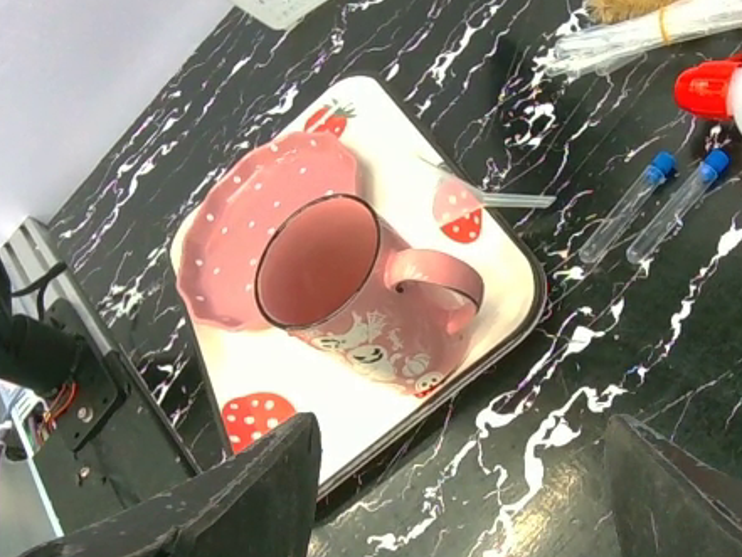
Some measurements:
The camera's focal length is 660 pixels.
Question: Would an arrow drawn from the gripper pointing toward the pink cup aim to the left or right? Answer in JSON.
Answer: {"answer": "left"}

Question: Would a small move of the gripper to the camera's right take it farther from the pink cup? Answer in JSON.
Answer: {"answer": "yes"}

